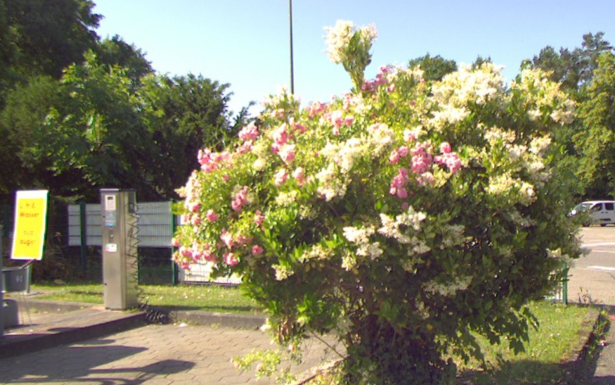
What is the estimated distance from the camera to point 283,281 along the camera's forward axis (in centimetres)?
372

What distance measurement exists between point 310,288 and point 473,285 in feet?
3.68

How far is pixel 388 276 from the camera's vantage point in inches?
145

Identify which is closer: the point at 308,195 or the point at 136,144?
the point at 308,195

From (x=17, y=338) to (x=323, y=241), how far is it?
186 inches

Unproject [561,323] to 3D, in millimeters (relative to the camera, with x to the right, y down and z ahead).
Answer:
(2745, 1355, 7340)

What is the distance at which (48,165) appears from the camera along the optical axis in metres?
19.7

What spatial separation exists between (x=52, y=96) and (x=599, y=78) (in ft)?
146

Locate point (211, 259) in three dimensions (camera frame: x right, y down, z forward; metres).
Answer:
(-0.51, 0.34, 3.71)

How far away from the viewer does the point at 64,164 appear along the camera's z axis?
1721 cm

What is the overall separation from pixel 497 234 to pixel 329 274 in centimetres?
93

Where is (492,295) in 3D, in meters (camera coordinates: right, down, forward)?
(1.03, 0.55, 3.81)

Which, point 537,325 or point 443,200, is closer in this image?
point 443,200

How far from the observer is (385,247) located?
10.8 feet

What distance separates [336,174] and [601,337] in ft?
16.8

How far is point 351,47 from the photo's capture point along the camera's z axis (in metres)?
4.14

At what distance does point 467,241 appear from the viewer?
391 centimetres

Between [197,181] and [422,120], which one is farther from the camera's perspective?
[422,120]

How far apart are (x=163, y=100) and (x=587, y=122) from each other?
47.2m

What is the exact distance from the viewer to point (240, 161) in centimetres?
389

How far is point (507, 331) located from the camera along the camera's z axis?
22.8 ft

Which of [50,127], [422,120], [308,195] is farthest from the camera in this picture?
[50,127]

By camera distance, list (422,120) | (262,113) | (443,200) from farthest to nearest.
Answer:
(262,113), (422,120), (443,200)
